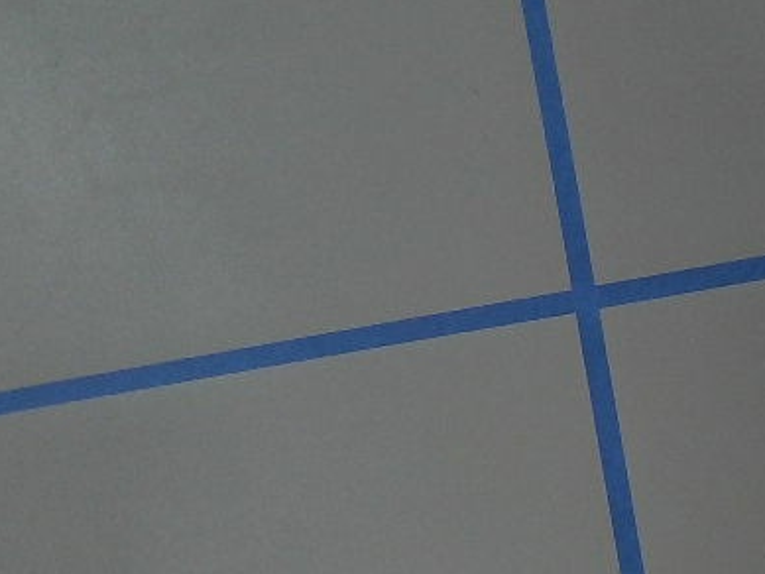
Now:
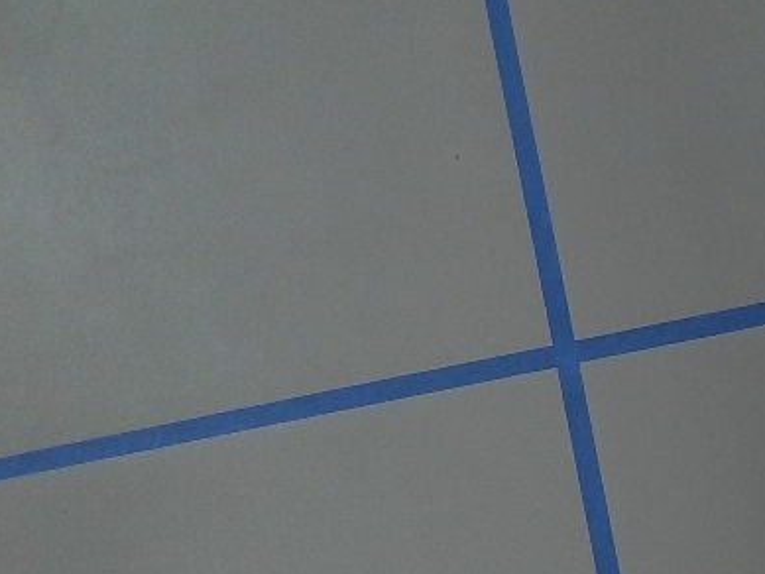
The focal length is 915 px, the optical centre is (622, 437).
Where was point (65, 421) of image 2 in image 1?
[62, 357]
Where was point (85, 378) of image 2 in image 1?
[83, 312]
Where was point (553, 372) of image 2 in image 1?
[572, 317]
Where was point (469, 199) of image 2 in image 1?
[487, 135]
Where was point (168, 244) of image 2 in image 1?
[172, 175]
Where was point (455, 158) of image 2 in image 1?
[474, 91]
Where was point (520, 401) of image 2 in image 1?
[536, 348]
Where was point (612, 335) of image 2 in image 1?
[634, 280]
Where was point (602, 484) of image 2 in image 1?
[620, 435]
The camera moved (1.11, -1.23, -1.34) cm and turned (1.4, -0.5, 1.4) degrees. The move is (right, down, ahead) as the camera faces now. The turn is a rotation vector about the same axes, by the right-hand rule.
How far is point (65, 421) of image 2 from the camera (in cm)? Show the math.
Same point in image 1: (62, 357)
Lens distortion: small
Corrected for the turn = (62, 357) rotated by (-1.4, 0.5, -1.4) degrees = (72, 393)
Shift in y = 393 - 421 = -28 px
Pixels from centre = 393 - 437 = -44 px
Depth = (focal length · move down - pixels from centre · move ahead) / shift = (915 · (-1.23) - (-44) · (-1.34)) / (-28) = (-1125.45 - 58.96) / (-28) = -1184.41 / (-28) = 42.3 cm
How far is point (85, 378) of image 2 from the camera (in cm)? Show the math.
Same point in image 1: (83, 312)
Lens distortion: small
Corrected for the turn = (83, 312) rotated by (-1.4, 0.5, -1.4) degrees = (93, 348)
Shift in y = 348 - 378 = -30 px
Pixels from centre = 348 - 437 = -89 px
Depth = (focal length · move down - pixels from centre · move ahead) / shift = (915 · (-1.23) - (-89) · (-1.34)) / (-30) = (-1125.45 - 119.26) / (-30) = -1244.71 / (-30) = 41.5 cm
